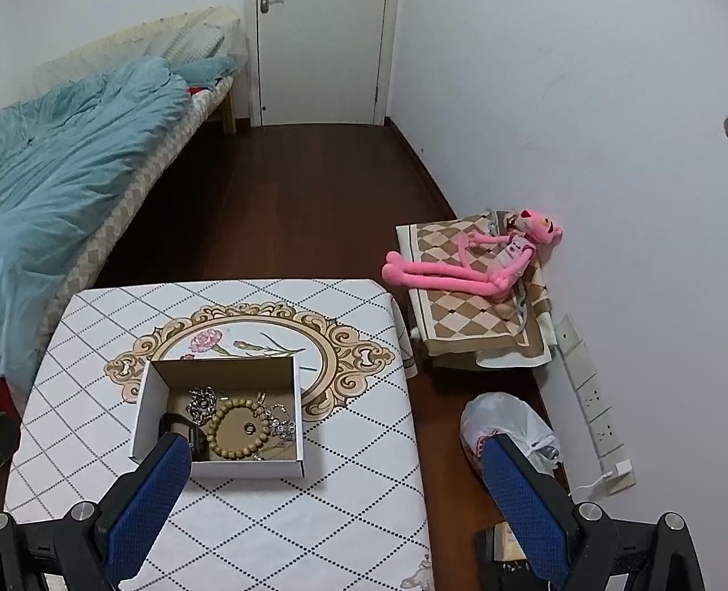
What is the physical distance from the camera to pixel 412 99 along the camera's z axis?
70.31 inches

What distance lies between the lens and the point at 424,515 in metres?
0.328

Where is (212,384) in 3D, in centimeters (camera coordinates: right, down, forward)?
(-18.4, 10.6, 38.8)

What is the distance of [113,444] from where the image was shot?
0.325m

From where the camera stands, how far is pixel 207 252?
1.240m

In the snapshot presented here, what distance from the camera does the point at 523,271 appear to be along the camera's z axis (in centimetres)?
80.6

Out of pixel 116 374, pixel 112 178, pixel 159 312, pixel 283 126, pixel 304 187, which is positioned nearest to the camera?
pixel 116 374

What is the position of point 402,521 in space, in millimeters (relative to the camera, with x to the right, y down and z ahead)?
(46, 240, 319)

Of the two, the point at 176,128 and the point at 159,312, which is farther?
the point at 176,128

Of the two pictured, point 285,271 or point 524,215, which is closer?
point 524,215

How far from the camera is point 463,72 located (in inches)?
45.72

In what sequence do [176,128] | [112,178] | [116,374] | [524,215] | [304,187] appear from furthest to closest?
[304,187], [176,128], [524,215], [112,178], [116,374]

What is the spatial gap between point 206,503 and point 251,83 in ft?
7.828

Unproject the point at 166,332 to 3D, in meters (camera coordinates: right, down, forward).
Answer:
(-0.287, 0.048, 0.451)

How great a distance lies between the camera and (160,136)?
2.910 ft

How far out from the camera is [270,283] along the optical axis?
1.764 feet

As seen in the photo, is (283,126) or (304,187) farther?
(283,126)

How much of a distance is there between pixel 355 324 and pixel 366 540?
0.956ft

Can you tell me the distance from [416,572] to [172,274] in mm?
1208

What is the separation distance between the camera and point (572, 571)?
45mm

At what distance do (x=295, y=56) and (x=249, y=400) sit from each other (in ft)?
7.409

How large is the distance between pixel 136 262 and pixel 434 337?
1137 millimetres

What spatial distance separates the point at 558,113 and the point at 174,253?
1.366 meters
